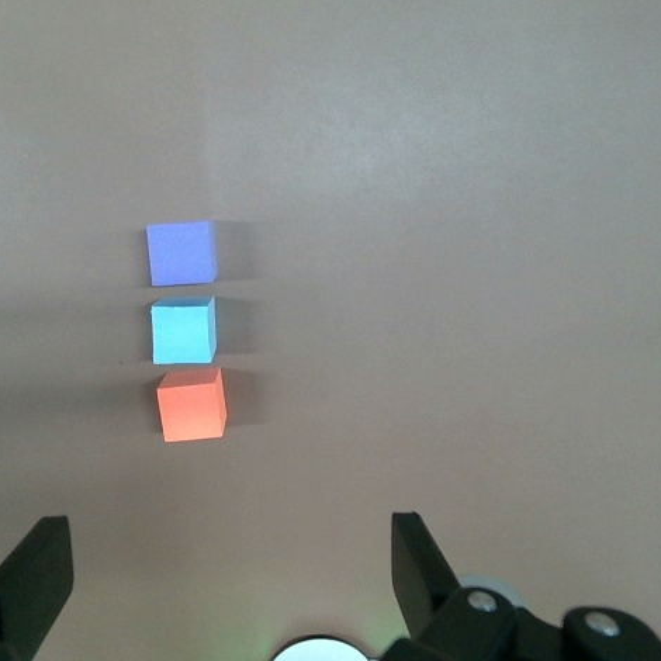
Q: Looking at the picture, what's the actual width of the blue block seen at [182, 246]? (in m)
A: roughly 0.07m
